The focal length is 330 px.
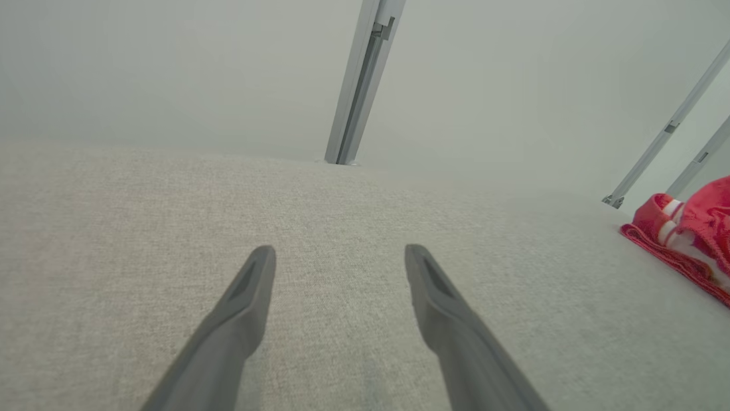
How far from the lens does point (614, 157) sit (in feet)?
3.231

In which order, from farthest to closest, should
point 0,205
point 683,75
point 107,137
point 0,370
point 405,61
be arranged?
point 683,75
point 405,61
point 107,137
point 0,205
point 0,370

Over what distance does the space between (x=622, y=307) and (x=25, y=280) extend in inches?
13.62

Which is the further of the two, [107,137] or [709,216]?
[107,137]

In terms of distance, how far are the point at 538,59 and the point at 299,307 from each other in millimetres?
772

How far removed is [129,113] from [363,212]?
42.4 centimetres

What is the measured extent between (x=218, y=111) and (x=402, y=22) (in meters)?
0.342

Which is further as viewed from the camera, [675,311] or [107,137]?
[107,137]

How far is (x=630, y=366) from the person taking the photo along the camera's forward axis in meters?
0.182

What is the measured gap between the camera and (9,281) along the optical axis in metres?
0.116

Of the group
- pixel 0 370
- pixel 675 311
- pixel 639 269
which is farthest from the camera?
pixel 639 269

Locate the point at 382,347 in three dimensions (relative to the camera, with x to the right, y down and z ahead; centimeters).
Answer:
(0.8, 6.3, 14.1)

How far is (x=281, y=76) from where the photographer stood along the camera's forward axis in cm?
52.5

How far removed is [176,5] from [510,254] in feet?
1.633

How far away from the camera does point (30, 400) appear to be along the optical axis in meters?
0.086

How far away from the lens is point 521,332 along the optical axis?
177 millimetres

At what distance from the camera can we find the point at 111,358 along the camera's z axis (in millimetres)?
104

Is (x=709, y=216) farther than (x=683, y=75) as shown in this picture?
No

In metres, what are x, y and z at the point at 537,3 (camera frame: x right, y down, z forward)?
(0.325, -0.380, 0.649)

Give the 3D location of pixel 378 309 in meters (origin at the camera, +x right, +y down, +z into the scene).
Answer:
(0.007, 0.052, 0.160)

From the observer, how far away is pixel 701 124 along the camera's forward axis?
95.4 cm

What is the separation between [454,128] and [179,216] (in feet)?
2.112

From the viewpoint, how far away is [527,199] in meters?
0.404
